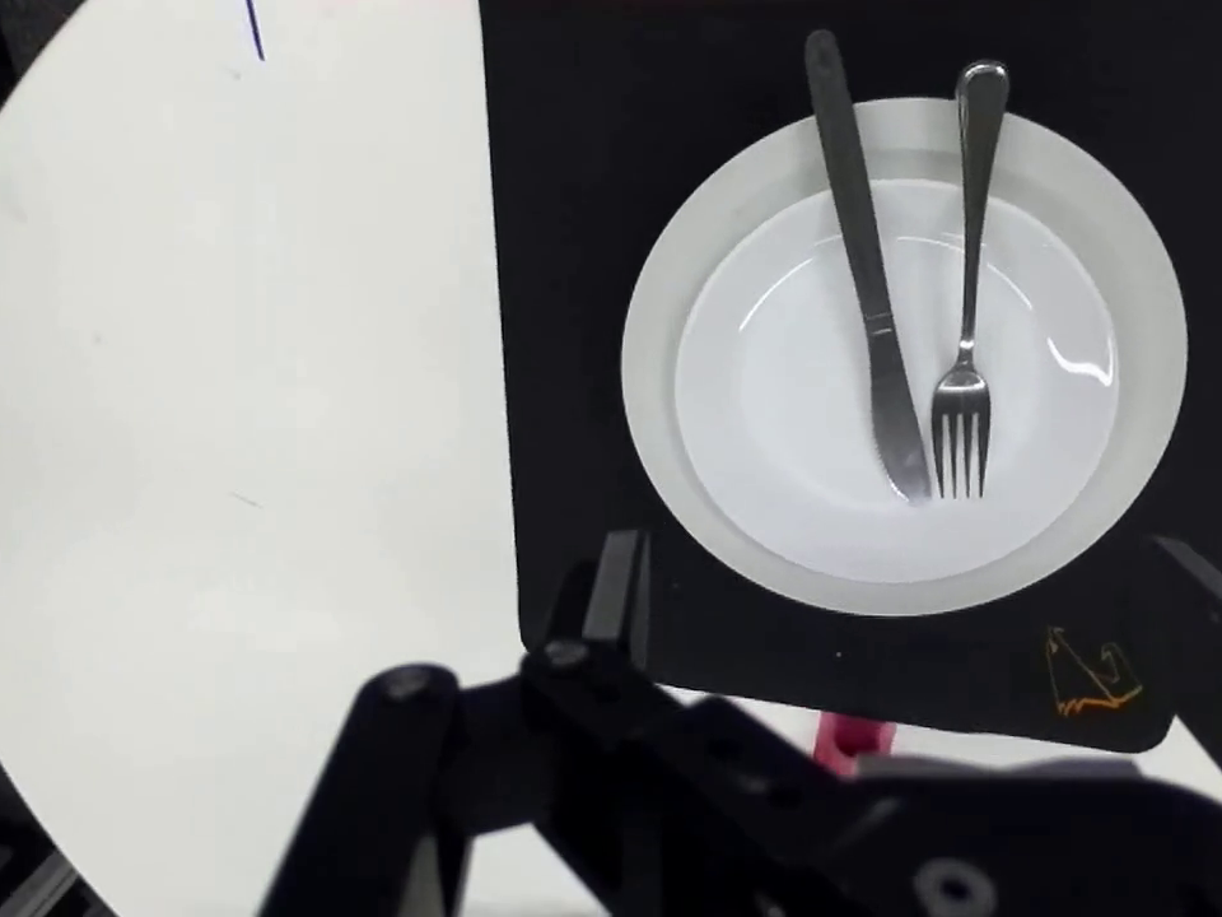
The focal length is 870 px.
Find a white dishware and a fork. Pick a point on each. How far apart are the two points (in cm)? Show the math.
White dishware: at (1077, 214), depth ≈ 34.4 cm
Fork: at (959, 415), depth ≈ 39.2 cm
Gap across the image ≈ 8.4 cm
Depth gap = 39.2 − 34.4 = 4.8 cm
Distance = √(gap across the image² + depth gap²) = √(8.4² + 4.8²) = 9.7 cm
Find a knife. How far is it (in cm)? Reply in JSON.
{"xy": [896, 431], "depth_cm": 39.6}
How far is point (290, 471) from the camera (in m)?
0.483
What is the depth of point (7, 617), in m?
0.573
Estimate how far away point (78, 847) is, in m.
0.684
